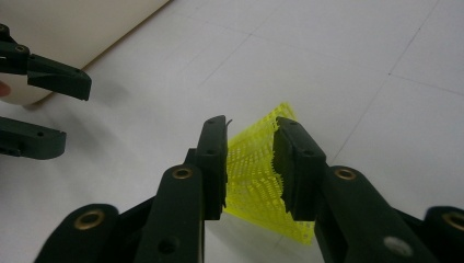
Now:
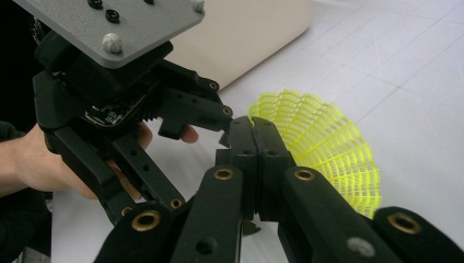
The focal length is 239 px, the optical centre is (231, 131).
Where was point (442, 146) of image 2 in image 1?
[280, 77]
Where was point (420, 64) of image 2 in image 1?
[270, 12]
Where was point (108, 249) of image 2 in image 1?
on the gripper
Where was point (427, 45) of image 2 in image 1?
out of view
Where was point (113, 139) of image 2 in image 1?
out of view
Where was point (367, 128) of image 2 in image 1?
[223, 74]
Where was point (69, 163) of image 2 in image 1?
out of view
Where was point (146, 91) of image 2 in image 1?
out of view
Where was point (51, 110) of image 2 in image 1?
out of view
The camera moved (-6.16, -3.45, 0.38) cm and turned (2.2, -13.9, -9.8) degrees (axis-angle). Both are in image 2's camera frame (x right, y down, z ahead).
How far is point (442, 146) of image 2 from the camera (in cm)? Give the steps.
Same point in image 1: (280, 77)
Lens distortion: small
With the camera's turn undone = (280, 77) rotated by (-2.2, 13.9, 9.8) degrees = (353, 97)
Parallax in x = 353 - 442 = -89 px
Pixels from centre = 353 - 231 = 122 px
Depth = (focal length * move right - pixels from centre * move ahead) / parallax = (239 * (-6.16) - 122 * 0.38) / (-89) = (-1472.24 - 46.36) / (-89) = -1518.6 / (-89) = 17.1 cm
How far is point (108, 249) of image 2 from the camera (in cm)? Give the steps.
Same point in image 1: it moves with the camera, so can't triangulate
Estimated depth: about 4.8 cm
